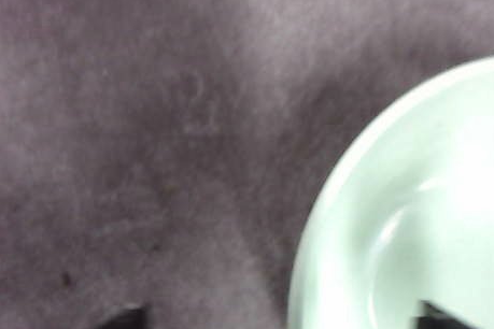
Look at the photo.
Euclidean distance to the bowl at <489, 209> from fingertips: 9.3 centimetres.
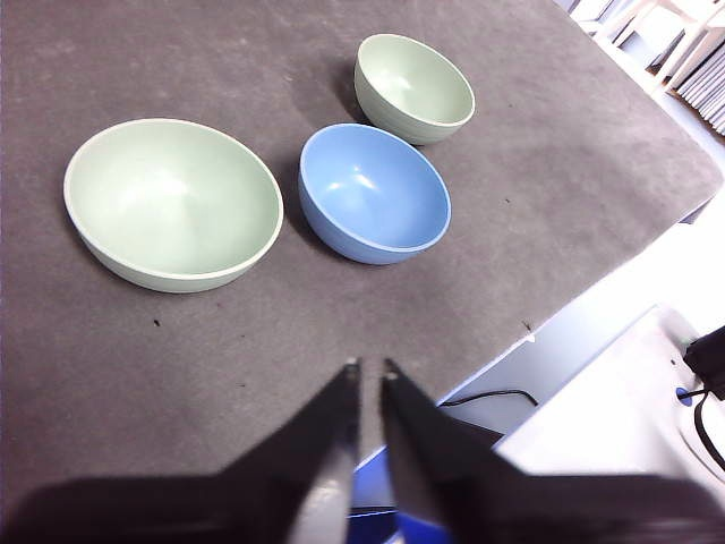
Euclidean distance to the blue bowl at <374, 193> from fingertips: 37.6 centimetres.
